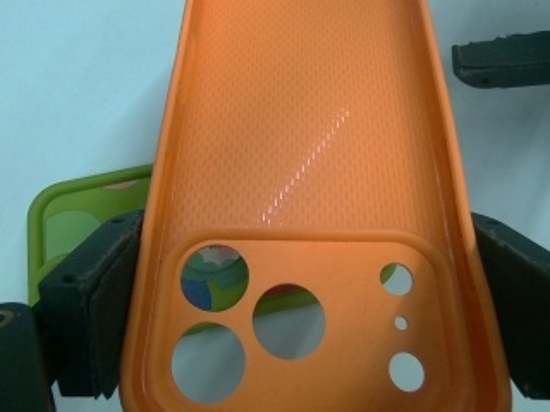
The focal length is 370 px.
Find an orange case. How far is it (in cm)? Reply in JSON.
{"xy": [308, 169], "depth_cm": 8.9}
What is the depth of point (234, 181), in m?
0.089
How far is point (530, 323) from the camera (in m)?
0.062
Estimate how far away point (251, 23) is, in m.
0.111
